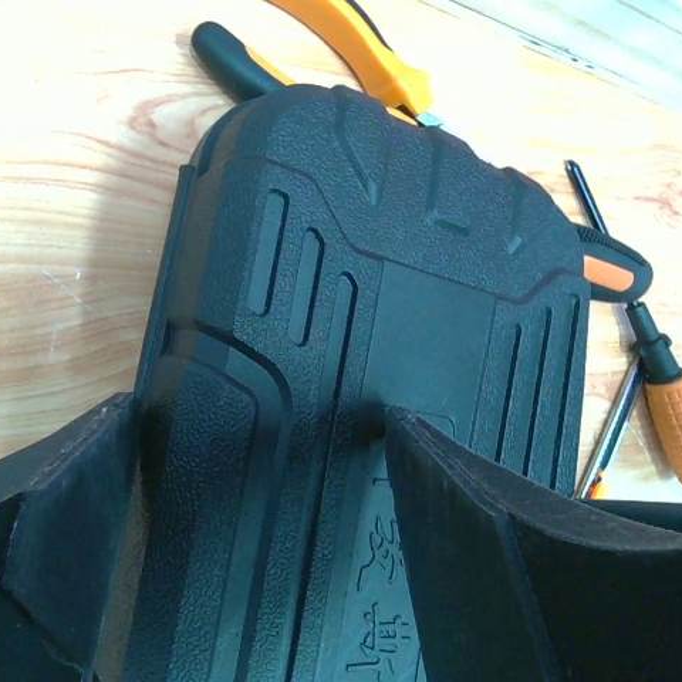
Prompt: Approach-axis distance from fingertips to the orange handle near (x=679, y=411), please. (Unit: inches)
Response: 3.0 in

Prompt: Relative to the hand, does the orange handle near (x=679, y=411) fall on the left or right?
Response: right

